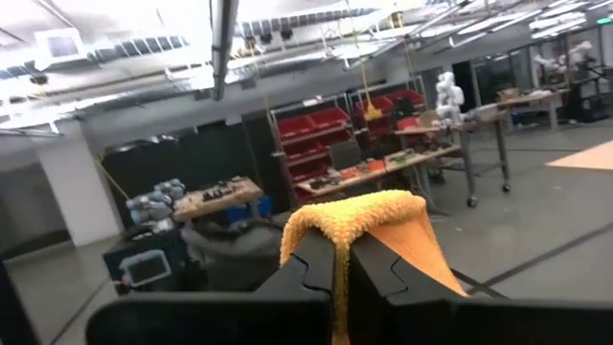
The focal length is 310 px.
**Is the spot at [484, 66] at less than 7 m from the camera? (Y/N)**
Y.

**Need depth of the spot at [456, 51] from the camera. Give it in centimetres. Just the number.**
505.0

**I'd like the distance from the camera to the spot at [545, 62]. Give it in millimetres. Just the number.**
5029

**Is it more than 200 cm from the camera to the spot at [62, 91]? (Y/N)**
Y.

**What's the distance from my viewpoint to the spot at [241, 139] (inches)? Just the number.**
164.5

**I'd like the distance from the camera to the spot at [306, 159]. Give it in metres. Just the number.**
4.230

